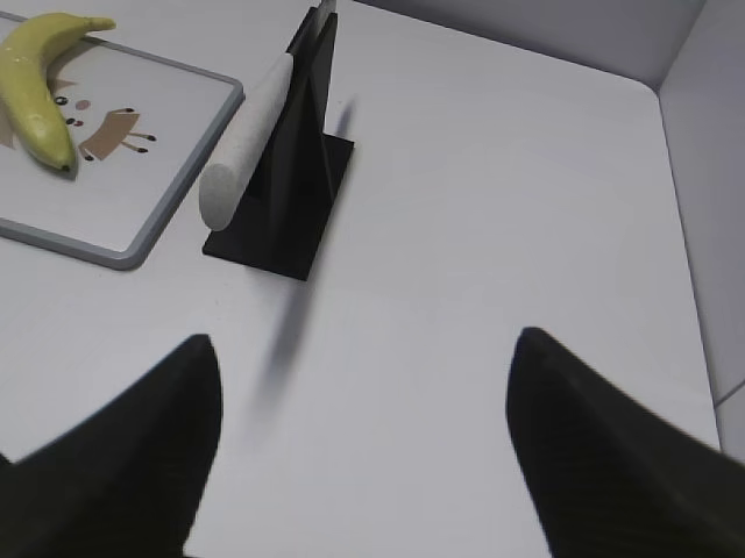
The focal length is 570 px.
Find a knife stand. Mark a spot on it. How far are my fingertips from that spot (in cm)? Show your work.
Where the fingertips would meet: pixel (369, 376), depth ≈ 12.1 cm
Knife stand: pixel (272, 235), depth ≈ 40.1 cm
Forward = object depth − fingertip depth = 40.1 − 12.1 = 28.0 cm
Right of the fingertips ≈ -7.0 cm
Down from the fingertips ≈ -4.1 cm
Total distance = √(forward² + right² + down²) = √(28.0² + (-7.0)² + (-4.1)²) = 29.2 cm
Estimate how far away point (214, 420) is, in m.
0.114
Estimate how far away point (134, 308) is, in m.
0.382
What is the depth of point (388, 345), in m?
0.397
